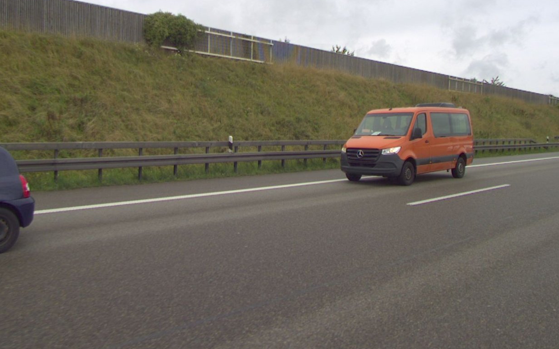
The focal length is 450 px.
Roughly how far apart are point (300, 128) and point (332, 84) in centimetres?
1121

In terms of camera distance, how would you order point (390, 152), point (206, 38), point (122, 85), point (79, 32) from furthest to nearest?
1. point (206, 38)
2. point (79, 32)
3. point (122, 85)
4. point (390, 152)

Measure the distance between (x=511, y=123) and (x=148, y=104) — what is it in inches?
1812

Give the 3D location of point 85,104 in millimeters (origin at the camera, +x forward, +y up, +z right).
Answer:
(18627, 2899, -8437)

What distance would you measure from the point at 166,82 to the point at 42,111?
321 inches

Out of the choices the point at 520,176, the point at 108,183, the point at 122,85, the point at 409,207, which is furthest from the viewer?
the point at 122,85

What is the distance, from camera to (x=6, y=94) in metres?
16.3

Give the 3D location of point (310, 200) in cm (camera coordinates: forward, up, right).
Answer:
(1006, -53, 64)

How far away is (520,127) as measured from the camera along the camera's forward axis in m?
53.9

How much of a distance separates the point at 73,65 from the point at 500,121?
45.7m

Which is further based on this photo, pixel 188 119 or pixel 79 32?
pixel 79 32

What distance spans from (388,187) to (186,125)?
11380mm

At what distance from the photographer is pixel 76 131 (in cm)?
1694

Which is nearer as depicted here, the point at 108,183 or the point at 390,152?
the point at 108,183

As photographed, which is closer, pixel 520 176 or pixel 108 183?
pixel 108 183

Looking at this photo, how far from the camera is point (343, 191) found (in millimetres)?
11876

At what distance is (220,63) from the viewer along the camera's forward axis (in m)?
28.8

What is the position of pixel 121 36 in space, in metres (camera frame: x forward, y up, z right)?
(25.25, 7.84, -9.32)

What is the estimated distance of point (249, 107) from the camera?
82.6 feet

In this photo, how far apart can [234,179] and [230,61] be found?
17634 millimetres

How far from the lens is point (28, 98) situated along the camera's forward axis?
16923mm

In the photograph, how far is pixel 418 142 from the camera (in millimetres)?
13969

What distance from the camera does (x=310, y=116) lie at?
28321 millimetres
